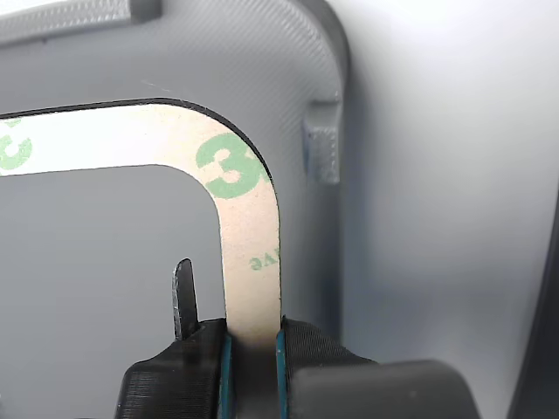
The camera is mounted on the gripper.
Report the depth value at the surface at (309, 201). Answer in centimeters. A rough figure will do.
About 15 centimetres
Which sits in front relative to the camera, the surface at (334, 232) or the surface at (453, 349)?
The surface at (334, 232)
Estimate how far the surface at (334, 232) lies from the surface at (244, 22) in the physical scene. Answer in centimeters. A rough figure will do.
About 6 centimetres
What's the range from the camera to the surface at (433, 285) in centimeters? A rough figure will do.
About 22 centimetres
